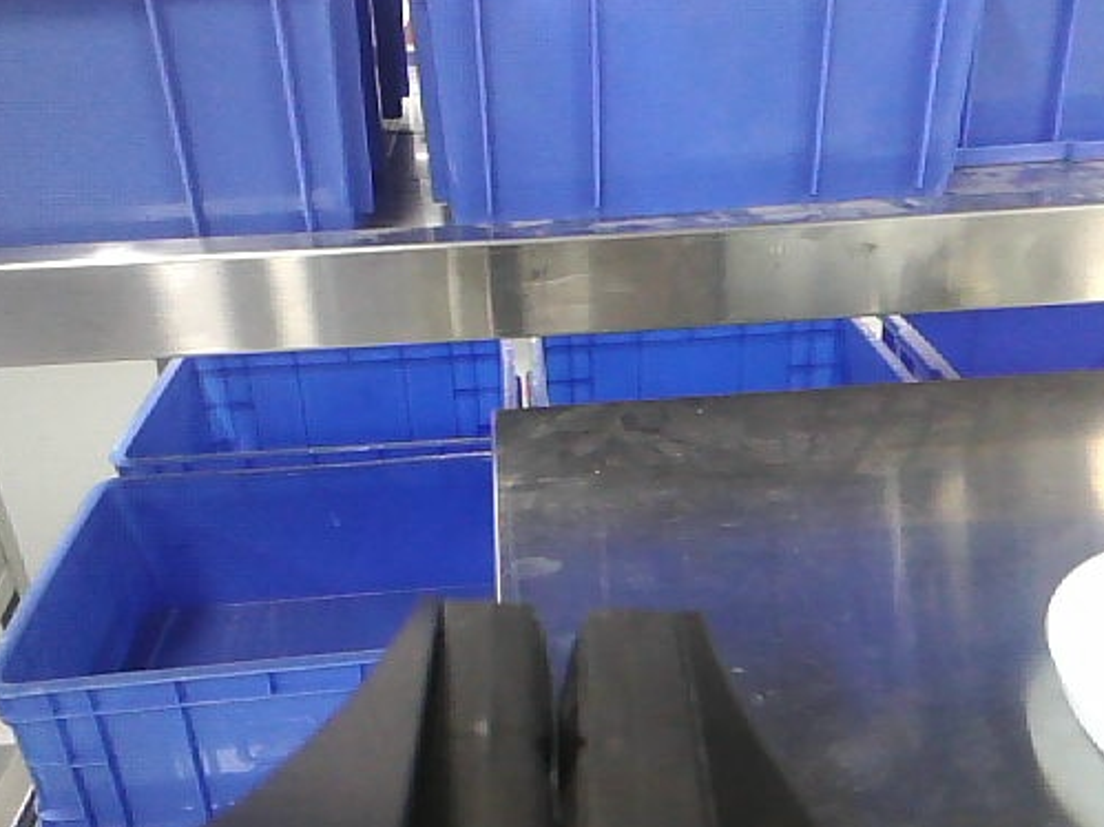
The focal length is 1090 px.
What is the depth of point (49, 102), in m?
0.609
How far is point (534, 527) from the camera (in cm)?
52.6
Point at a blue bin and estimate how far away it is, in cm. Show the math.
Position in the image: (589, 85)
Edges: (423, 90), (963, 90)
Apparent span = 963 - 423 = 540 px
Actual span ~ 31.5 cm
Distance = focal length * actual span / apparent span = 1090 * 31.5 / 540 = 63.6 cm
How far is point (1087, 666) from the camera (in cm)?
40.5
